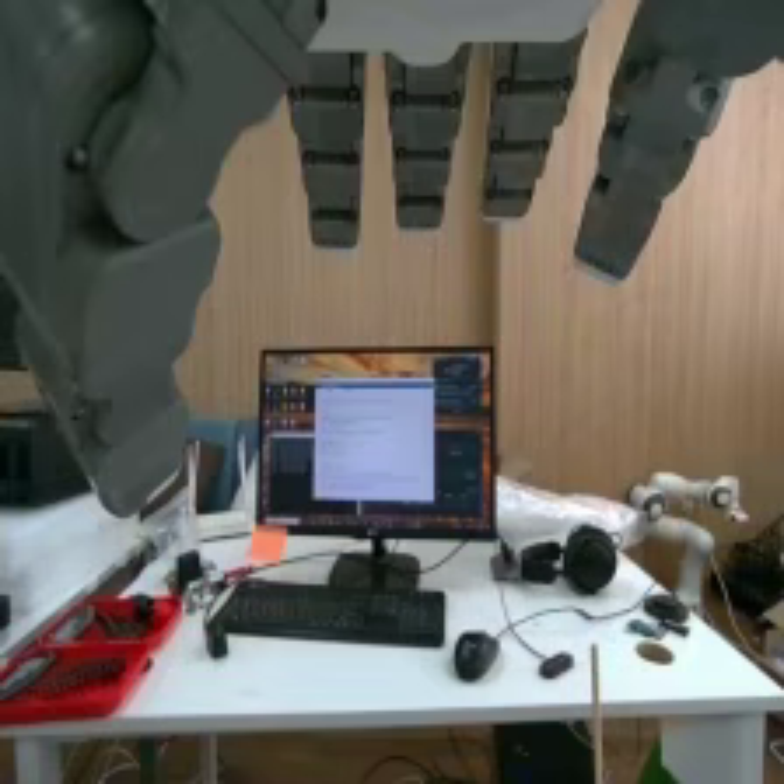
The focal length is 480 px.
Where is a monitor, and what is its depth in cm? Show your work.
Position in the image: (376, 446)
Endpoints: (259, 466), (490, 462)
Size in pixels = √((490 - 259)² + (466 - 462)²) = 231 px
True size ≈ 52.2 cm
Distance = focal length × true size / size in pixels = 480 × 52.2 / 231 = 108.5 cm
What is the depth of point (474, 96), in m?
2.775
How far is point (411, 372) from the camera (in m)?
1.084
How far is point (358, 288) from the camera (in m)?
2.773
